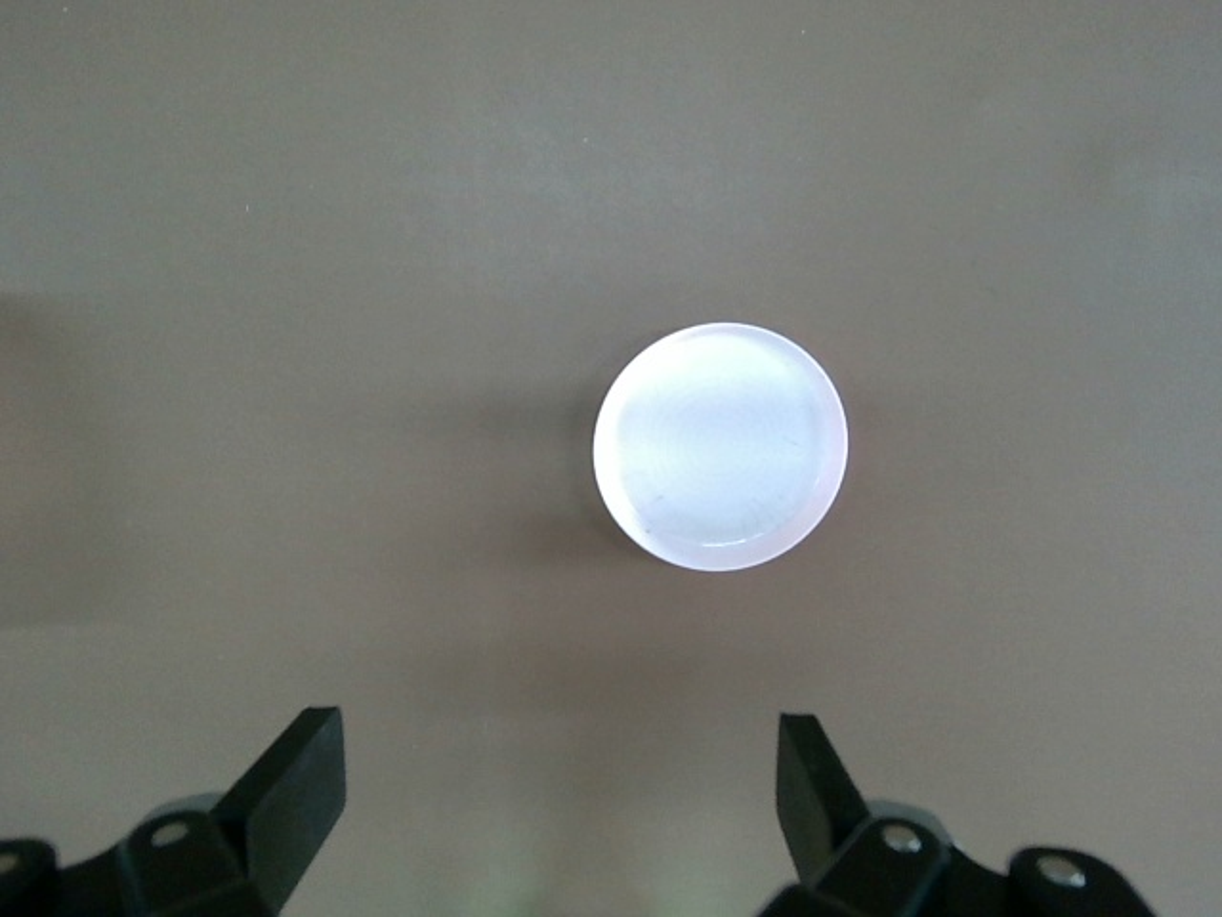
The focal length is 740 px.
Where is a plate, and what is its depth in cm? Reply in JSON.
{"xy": [718, 430], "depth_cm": 55.1}
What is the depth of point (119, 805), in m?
0.62
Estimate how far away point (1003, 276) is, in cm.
53.2
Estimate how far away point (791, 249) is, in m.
0.53
